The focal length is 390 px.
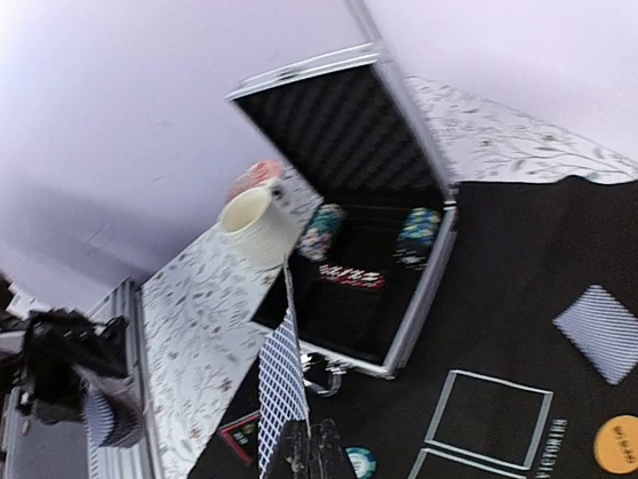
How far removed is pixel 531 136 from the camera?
0.473 m

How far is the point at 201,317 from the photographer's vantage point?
1.908ft

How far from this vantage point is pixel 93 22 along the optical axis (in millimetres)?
517

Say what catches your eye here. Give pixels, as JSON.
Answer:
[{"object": "raised card", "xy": [281, 390]}]

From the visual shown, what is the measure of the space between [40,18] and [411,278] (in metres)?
0.714

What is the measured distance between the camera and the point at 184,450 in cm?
42.6

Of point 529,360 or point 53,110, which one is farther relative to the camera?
point 53,110

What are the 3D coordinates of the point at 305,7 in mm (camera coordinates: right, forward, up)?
(-22, 650, 440)

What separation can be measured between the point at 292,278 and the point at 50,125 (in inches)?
20.78

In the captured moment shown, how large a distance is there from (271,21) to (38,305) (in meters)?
0.640

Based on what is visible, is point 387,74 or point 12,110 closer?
point 387,74

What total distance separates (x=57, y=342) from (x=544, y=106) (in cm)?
62.6

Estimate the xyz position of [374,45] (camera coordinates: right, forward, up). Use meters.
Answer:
(0.048, 0.302, 0.165)

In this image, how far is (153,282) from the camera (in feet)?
2.374

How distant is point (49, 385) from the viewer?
0.894ft

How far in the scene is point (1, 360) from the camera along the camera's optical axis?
8.33 inches

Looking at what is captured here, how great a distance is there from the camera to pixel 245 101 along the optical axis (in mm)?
422

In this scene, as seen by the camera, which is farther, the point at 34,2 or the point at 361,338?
the point at 34,2
